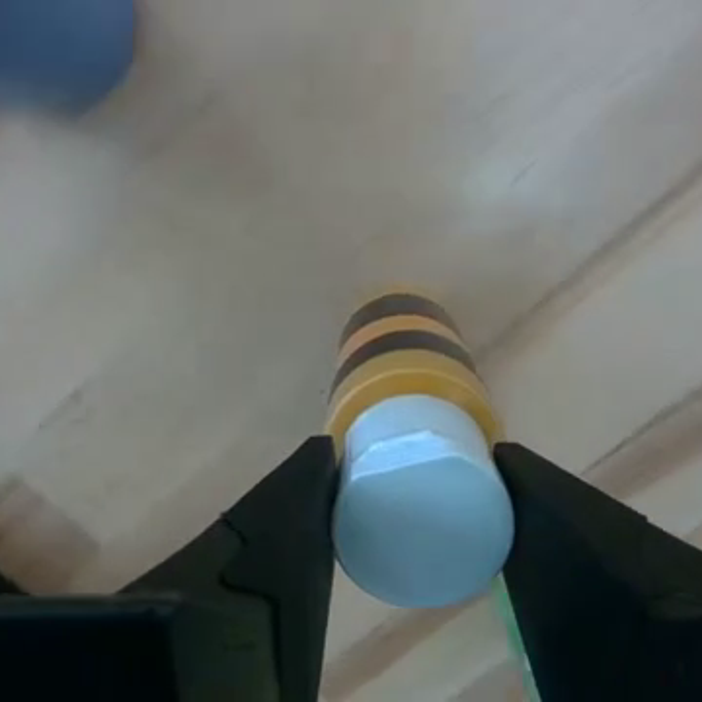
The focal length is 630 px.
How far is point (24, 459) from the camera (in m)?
0.205
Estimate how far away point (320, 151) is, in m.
0.178
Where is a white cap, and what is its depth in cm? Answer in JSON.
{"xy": [422, 507], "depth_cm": 8.9}
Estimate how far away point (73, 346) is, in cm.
19.4
